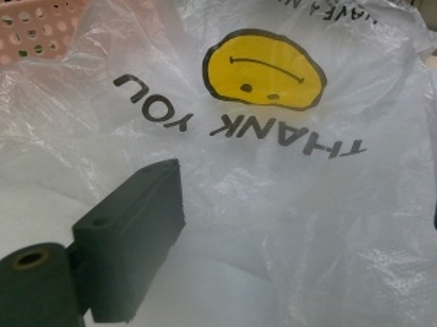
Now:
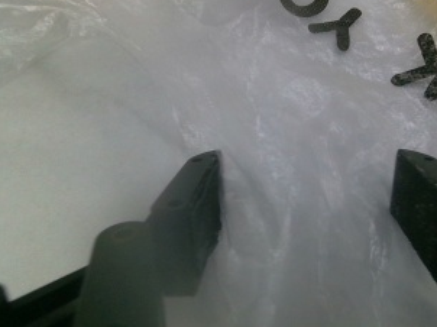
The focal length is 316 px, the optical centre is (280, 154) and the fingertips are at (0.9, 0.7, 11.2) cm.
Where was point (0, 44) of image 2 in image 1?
out of view
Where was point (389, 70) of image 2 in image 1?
[208, 131]
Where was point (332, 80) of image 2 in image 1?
[177, 144]
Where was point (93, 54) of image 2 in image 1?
[29, 161]
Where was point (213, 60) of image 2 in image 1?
[109, 152]
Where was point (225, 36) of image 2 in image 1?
[113, 138]
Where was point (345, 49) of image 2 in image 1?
[184, 130]
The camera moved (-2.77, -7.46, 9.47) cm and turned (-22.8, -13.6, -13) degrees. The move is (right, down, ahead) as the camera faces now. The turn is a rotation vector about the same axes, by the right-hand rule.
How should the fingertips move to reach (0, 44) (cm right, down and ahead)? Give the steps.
Same point in image 1: out of view, so can't triangulate
Estimated depth ~ 13.9 cm
Right of the camera = (x - centre x) * depth / focal length = (0 - 280) * 13.9 / 316 = -12.3 cm
Down from the camera = (y - centre y) * depth / focal length = (44 - 154) * 13.9 / 316 = -4.8 cm
From the fingertips = (right, down, depth) - fingertips = (-12.3, -4.8, 13.9) - (0.9, 0.7, 11.2) = (-13.2, -5.5, 2.7) cm
Between the fingers? no
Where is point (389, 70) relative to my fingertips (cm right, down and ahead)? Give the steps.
Same point in image 1: (208, 131)
Lens distortion: small
Without the rotation = (208, 131) rotated by (22.8, 13.6, 13) degrees = (304, -13)
Disparity in x = 304 - 389 = -85 px
Pixels from centre = 304 - 280 = 24 px
Depth = (focal length * move right - pixels from centre * move ahead) / disparity = (316 * (-2.77) - 24 * 9.47) / (-85) = (-875.32 - 227.28) / (-85) = -1102.6 / (-85) = 13.0 cm
Right of the camera = (x - centre x) * depth / focal length = (389 - 280) * 13.0 / 316 = 4.5 cm
Down from the camera = (y - centre y) * depth / focal length = (70 - 154) * 13.0 / 316 = -3.5 cm
From the fingertips = (right, down, depth) - fingertips = (4.5, -3.5, 13.0) - (0.9, 0.7, 11.2) = (3.6, -4.2, 1.8) cm
Between the fingers? no
